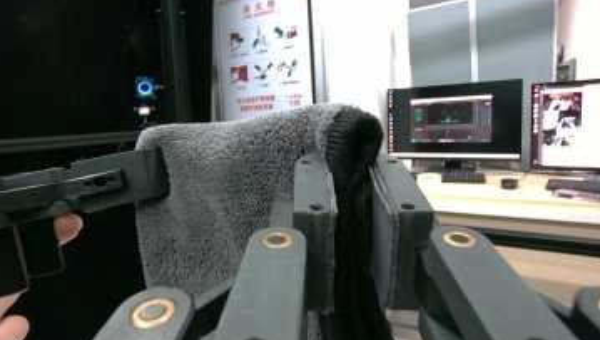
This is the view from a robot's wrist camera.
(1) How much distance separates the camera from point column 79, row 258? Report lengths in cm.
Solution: 143.3 centimetres
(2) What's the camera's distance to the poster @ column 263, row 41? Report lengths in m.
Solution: 1.622 metres
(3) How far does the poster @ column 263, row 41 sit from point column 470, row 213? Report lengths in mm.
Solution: 1123 millimetres
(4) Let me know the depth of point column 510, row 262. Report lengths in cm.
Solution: 128.2 centimetres
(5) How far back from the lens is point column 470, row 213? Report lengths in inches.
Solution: 50.3 inches
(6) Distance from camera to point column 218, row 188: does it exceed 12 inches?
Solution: Nope
